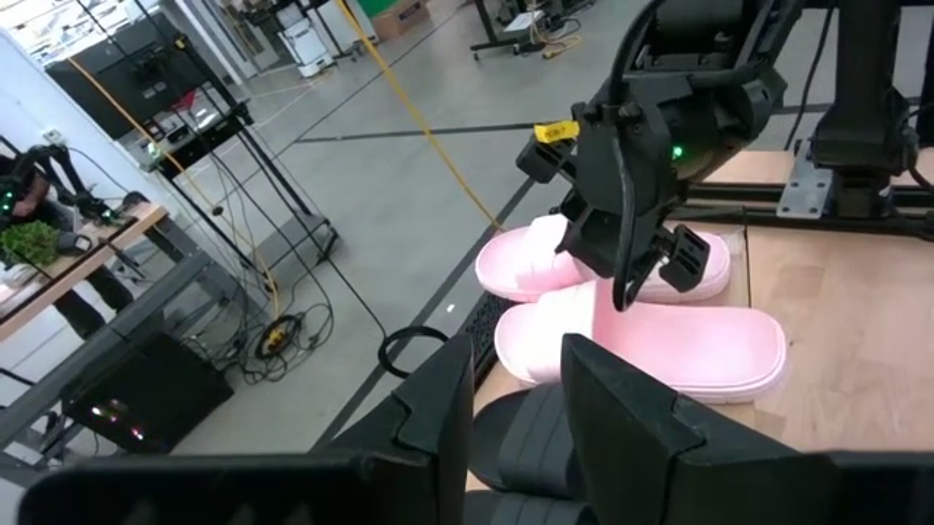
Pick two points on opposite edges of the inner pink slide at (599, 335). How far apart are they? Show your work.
Physical size ~ 25.3 cm
Edge pixels: (499, 325), (786, 355)
Size in pixels = sqrt((786 - 499)**2 + (355 - 325)**2) = 289 px
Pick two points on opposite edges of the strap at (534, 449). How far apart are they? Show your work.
Physical size ~ 7.0 cm
Edge pixels: (524, 400), (544, 495)
Size in pixels = sqrt((544 - 524)**2 + (495 - 400)**2) = 97 px
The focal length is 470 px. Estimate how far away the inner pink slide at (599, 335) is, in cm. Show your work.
Depth = focal length * physical size / size in pixels = 470 * 25.3 / 289 = 41.1 cm
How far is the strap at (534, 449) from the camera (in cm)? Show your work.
Depth = focal length * physical size / size in pixels = 470 * 7.0 / 97 = 33.9 cm
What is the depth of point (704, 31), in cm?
28.0
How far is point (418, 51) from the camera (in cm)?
519.0
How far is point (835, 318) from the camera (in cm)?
53.7
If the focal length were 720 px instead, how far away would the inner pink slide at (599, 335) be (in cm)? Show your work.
Depth = focal length * physical size / size in pixels = 720 * 25.3 / 289 = 63.0 cm
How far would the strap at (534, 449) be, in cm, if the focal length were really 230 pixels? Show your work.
Depth = focal length * physical size / size in pixels = 230 * 7.0 / 97 = 16.6 cm
